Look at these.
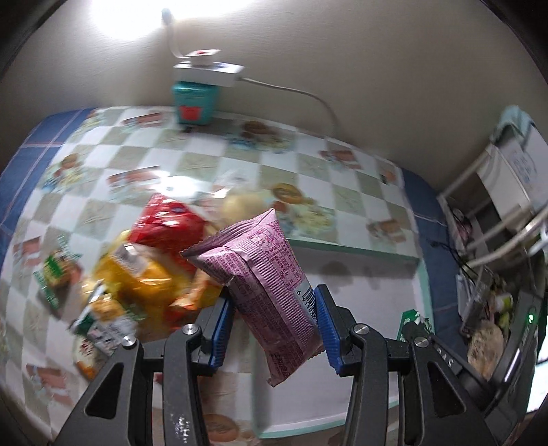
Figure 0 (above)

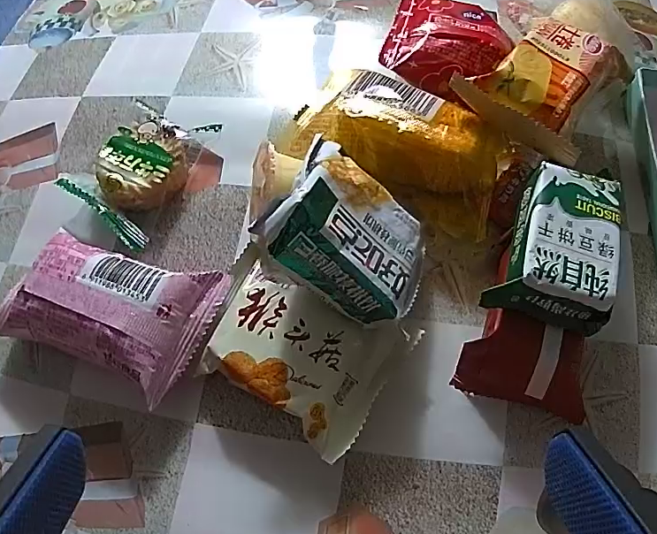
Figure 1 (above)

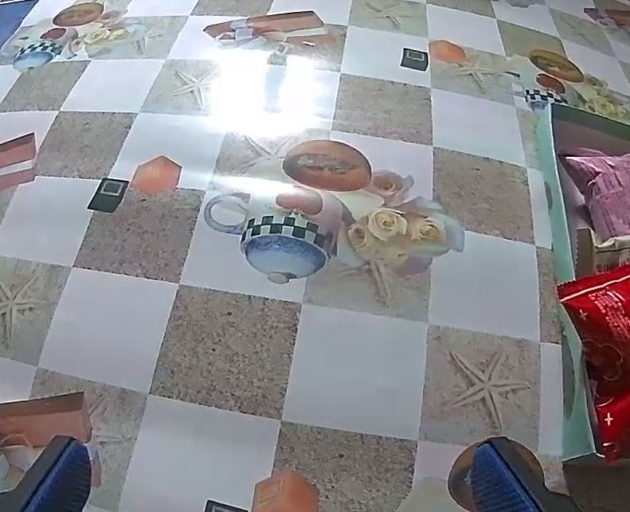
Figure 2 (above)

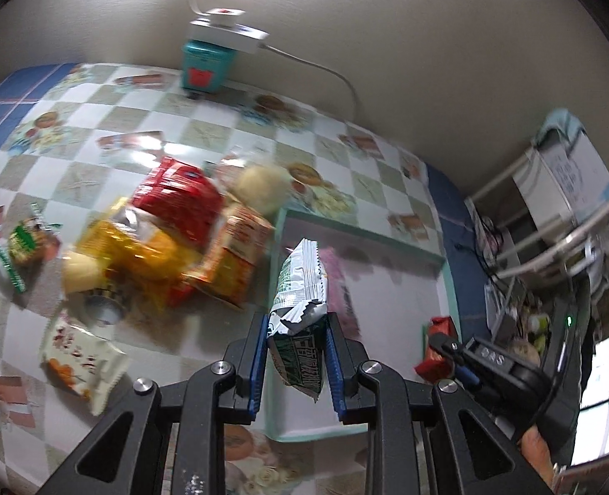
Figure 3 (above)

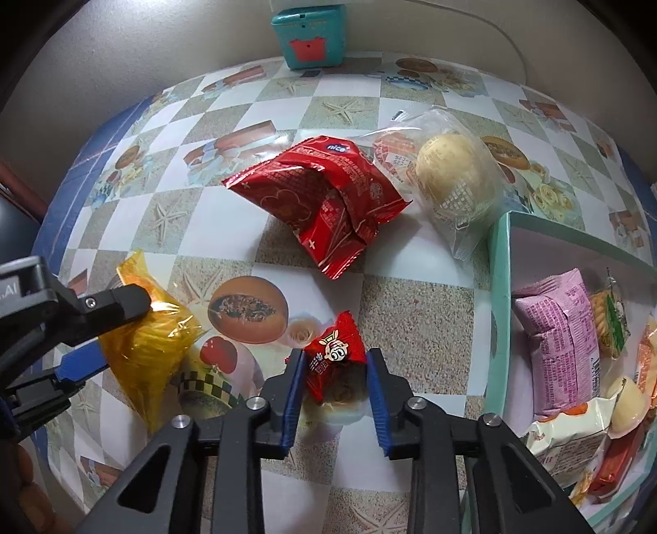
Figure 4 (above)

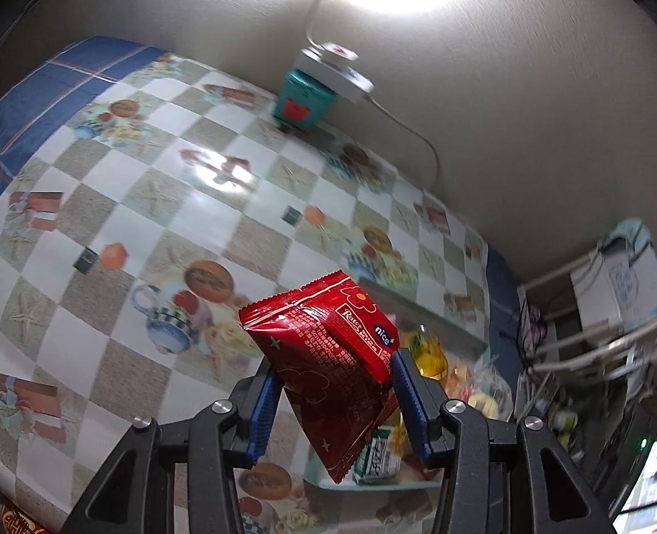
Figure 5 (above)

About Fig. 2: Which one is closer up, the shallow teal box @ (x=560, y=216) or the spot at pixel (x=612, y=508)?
The spot at pixel (x=612, y=508)
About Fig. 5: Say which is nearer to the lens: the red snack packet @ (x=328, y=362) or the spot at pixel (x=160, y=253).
The red snack packet @ (x=328, y=362)
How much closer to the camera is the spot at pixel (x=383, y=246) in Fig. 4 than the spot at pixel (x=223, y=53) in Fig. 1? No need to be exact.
18cm
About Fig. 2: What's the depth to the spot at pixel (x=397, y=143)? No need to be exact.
Around 31cm
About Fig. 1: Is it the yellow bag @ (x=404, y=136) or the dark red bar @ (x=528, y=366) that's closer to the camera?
The dark red bar
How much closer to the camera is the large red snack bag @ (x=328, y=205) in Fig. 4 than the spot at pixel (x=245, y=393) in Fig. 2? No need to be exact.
11cm
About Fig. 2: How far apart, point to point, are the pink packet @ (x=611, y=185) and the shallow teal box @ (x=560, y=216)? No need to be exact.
Around 4cm
